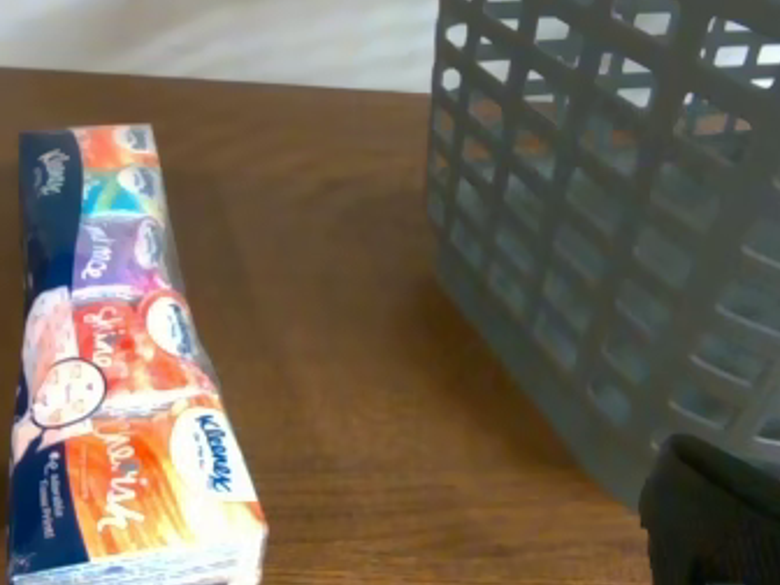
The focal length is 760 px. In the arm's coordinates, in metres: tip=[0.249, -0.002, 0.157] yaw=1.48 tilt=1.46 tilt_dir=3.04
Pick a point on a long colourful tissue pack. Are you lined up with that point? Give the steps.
Long colourful tissue pack: at (135, 516)
Going straight down, the gripper lands: below the image
Offset right in the image ~ -0.032 m
Offset up in the image ~ 0.077 m
Image right, in the arm's axes = (cos(yaw), sin(yaw)) = (cos(1.48), sin(1.48)) = (0.091, 0.996)
Image up, in the arm's axes = (-sin(yaw), cos(yaw)) = (-0.996, 0.091)
Move = offset right * image right + offset up * image up = -0.032 * (0.091, 0.996) + 0.077 * (-0.996, 0.091) = (-0.080, -0.025) m
Goal = tip + move = (0.249, -0.002) + (-0.080, -0.025) = (0.169, -0.027) m
Distance to move = sqrt((-0.080)**2 + (-0.025)**2) = 0.084 m
Lined up (within 0.02 m)? 0.084 >= 0.02, so no
